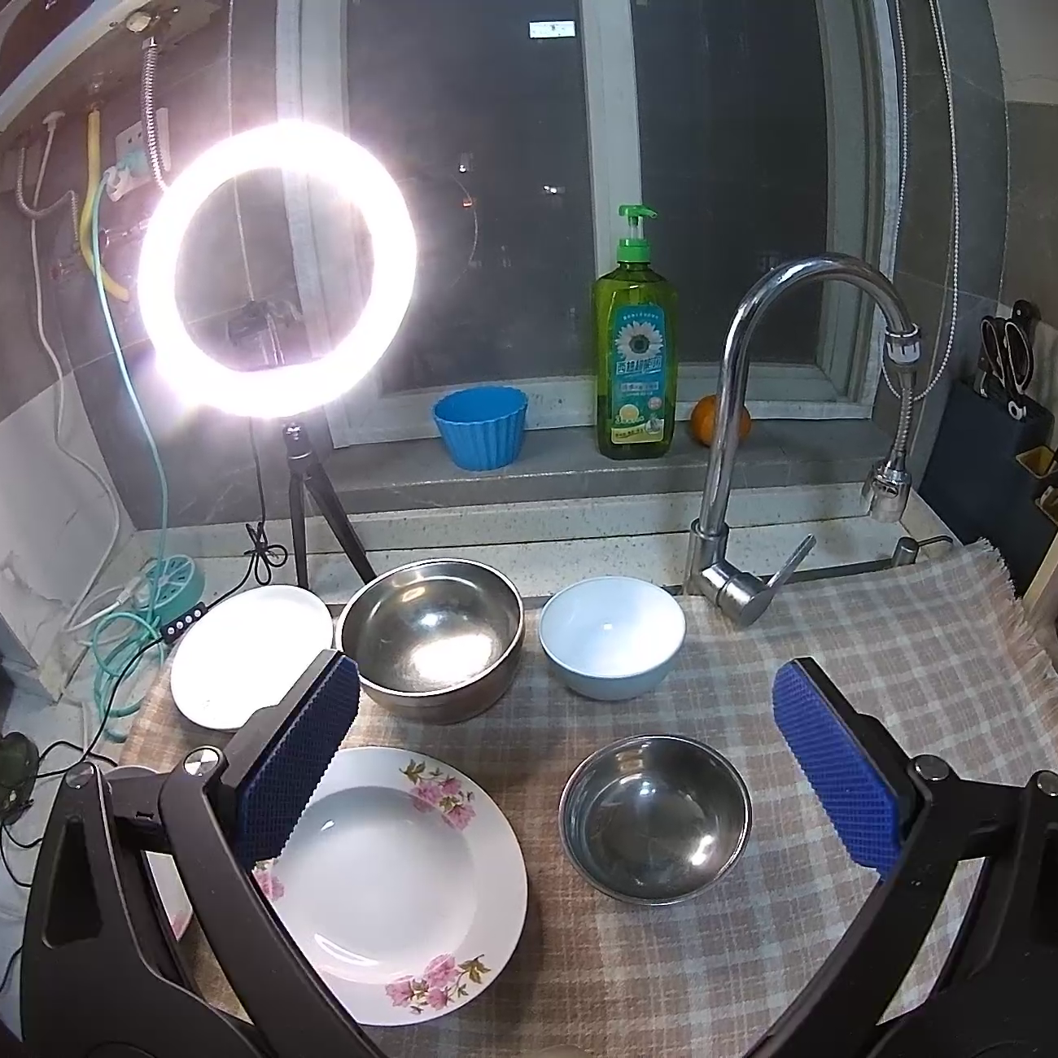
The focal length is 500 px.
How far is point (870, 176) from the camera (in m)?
0.48
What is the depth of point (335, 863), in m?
0.25
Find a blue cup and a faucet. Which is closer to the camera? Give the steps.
Blue cup: at (479, 424), depth ~ 52.4 cm
Faucet: at (720, 468), depth ~ 39.1 cm
Comparison: 39.1 < 52.4
Closer: faucet
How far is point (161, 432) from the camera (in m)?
0.49
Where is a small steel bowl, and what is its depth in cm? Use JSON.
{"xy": [654, 819], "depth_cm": 27.4}
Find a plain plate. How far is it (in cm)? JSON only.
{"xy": [243, 652], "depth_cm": 41.3}
